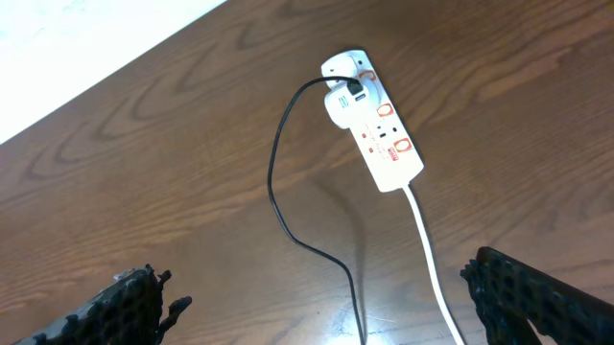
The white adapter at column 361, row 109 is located 334 mm from the end effector's fingertips.
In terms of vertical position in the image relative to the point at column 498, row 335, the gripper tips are further up.
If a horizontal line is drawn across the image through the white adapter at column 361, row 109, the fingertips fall below it.
